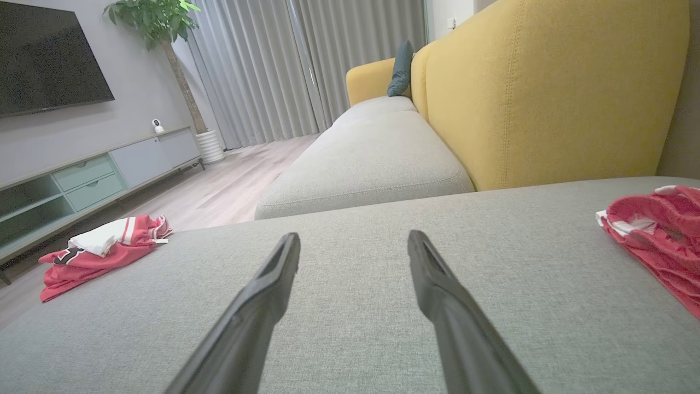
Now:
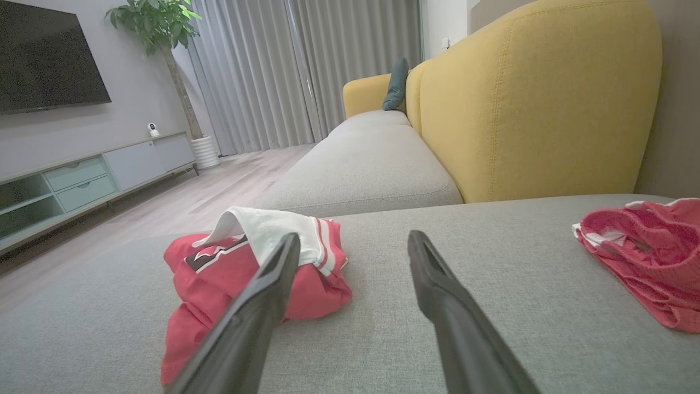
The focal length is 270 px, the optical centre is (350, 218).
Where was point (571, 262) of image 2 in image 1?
[597, 254]
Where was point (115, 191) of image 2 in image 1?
[123, 188]
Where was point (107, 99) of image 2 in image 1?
[110, 97]
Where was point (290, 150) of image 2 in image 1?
[295, 141]
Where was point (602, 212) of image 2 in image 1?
[630, 198]
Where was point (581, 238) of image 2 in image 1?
[607, 227]
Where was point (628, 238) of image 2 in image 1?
[658, 226]
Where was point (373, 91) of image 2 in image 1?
[377, 77]
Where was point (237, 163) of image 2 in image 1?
[242, 156]
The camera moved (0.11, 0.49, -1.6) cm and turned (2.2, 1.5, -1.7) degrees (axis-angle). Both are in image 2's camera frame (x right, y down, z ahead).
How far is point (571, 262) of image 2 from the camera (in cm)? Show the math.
Same point in image 1: (597, 254)
Lens distortion: too large to triangulate
Depth ≈ 26.5 cm
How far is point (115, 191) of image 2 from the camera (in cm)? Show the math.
Same point in image 1: (123, 188)
Lens distortion: small
Without the rotation = (123, 188) rotated by (-2.2, -1.5, 1.7) degrees = (112, 191)
Shift in x = 112 - 115 = -3 px, too small to triangulate
Depth ≈ 210.8 cm
